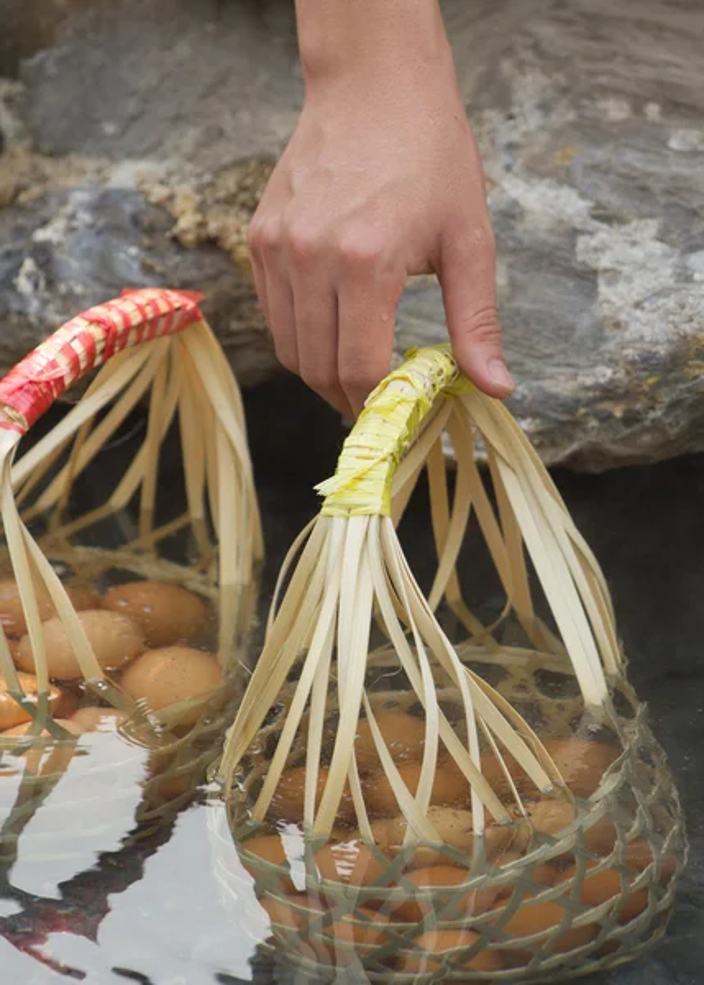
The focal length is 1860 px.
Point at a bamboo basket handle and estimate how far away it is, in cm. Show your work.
Position in the image: (389, 432)
Endpoints: (335, 516), (447, 345)
Span in pixels = √((447 − 335)² + (516 − 345)²) = 204 px
Actual span ≈ 8.1 cm
Depth = focal length × actual span / span in pixels = 1860 × 8.1 / 204 = 73.9 cm
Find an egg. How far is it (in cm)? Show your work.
Position in the image: (447, 833)
Endpoints: (373, 834), (514, 838)
Span in pixels = √((514 − 373)² + (838 − 834)²) = 141 px
Actual span ≈ 5.5 cm
Depth = focal length × actual span / span in pixels = 1860 × 5.5 / 141 = 72.6 cm
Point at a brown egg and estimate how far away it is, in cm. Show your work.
Position in the image: (100, 636)
Endpoints: (17, 657), (140, 632)
Span in pixels = √((140 − 17)² + (657 − 632)²) = 126 px
Actual span ≈ 5.8 cm
Depth = focal length × actual span / span in pixels = 1860 × 5.8 / 126 = 85.6 cm
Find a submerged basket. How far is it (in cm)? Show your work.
Position in the image: (448, 731)
Endpoints: (409, 357), (473, 977)
Span in pixels = √((473 − 409)² + (977 − 357)²) = 623 px
Actual span ≈ 24.6 cm
Depth = focal length × actual span / span in pixels = 1860 × 24.6 / 623 = 73.4 cm
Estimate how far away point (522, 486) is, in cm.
82.4
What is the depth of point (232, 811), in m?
0.754
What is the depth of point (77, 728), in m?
0.810
